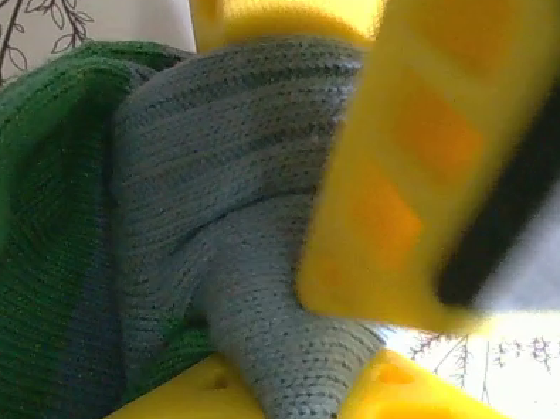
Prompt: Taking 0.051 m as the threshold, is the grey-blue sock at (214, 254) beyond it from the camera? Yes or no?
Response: Yes

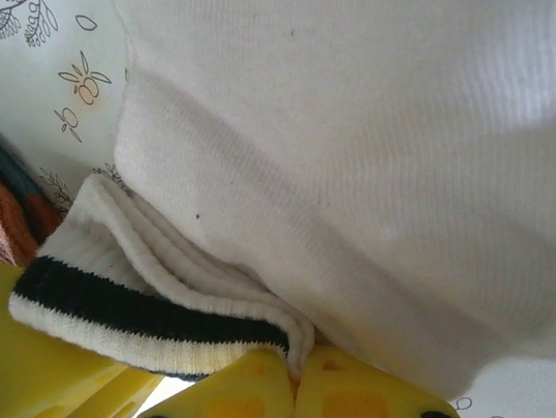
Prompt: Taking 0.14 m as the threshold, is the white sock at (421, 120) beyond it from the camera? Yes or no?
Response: No

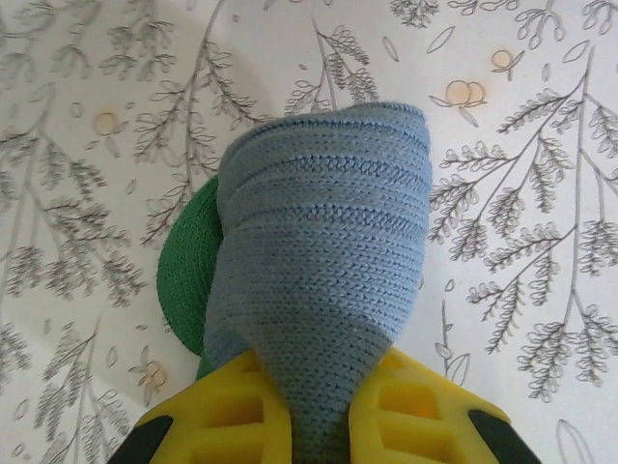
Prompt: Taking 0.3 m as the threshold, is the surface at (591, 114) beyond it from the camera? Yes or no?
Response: No

